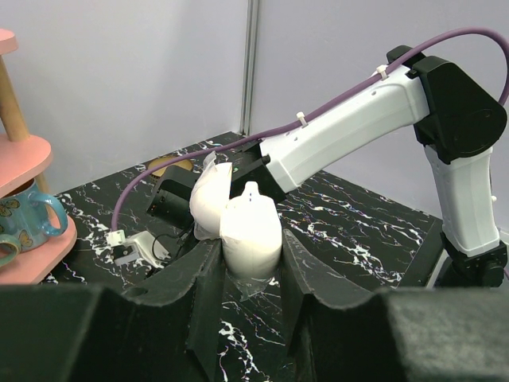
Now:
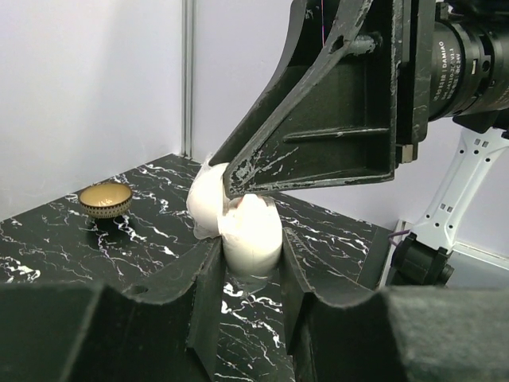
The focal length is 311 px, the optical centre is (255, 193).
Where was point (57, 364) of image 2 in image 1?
on the gripper
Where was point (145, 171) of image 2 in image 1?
[205, 147]
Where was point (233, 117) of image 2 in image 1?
[292, 97]
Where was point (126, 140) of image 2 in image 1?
[190, 116]
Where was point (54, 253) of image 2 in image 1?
[125, 215]
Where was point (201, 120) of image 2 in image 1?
[261, 99]
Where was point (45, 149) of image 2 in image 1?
[121, 122]
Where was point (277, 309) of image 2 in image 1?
hidden
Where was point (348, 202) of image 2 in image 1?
[406, 190]
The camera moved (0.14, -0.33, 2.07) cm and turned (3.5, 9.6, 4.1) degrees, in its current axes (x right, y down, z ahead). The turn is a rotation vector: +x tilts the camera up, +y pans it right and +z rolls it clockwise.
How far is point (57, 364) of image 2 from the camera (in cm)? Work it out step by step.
Match in image 1: it moves with the camera, so can't triangulate
Depth ≈ 3.1 cm
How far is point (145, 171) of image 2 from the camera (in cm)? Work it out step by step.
Match in image 1: (205, 147)
Lens distortion: small
Without the rotation = (205, 147) rotated by (-3.5, -9.6, -4.1) degrees = (147, 170)
Disparity in x = 147 - 145 = 2 px, too small to triangulate
Depth ≈ 93.2 cm
